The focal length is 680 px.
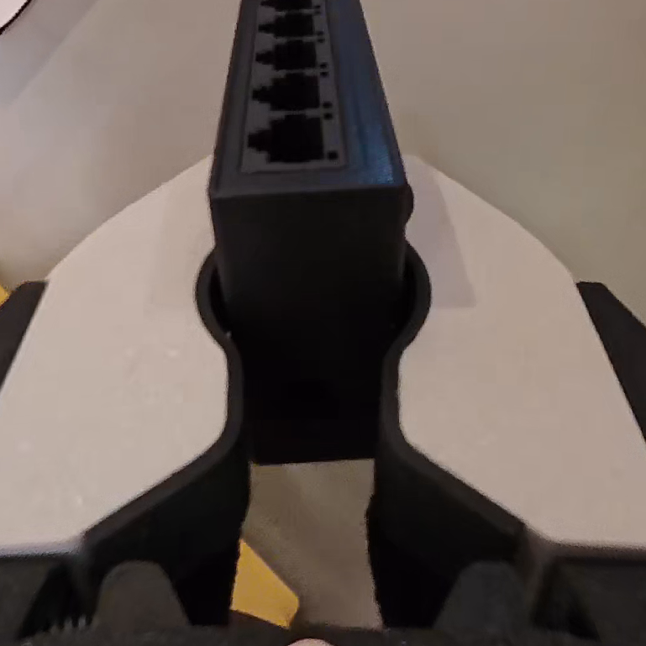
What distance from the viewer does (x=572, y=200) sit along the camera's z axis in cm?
22.1

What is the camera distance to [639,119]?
0.714 ft

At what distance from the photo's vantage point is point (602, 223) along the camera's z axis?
0.21 metres

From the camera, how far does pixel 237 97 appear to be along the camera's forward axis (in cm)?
9.6

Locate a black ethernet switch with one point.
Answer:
(305, 98)

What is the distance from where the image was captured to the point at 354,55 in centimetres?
10.4

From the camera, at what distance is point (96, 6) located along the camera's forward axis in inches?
15.00
